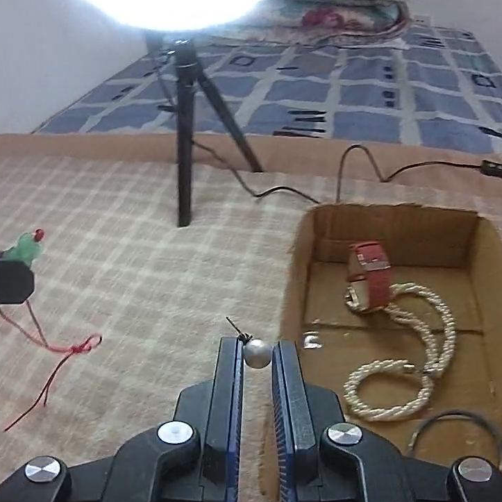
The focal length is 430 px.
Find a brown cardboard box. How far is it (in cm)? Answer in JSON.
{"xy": [453, 251], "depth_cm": 37.0}
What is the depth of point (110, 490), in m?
0.060
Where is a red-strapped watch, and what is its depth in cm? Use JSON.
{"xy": [368, 267], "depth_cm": 31.1}
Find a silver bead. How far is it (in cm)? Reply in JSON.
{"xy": [255, 351], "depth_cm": 12.6}
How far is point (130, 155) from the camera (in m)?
0.614
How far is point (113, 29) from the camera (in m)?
1.032
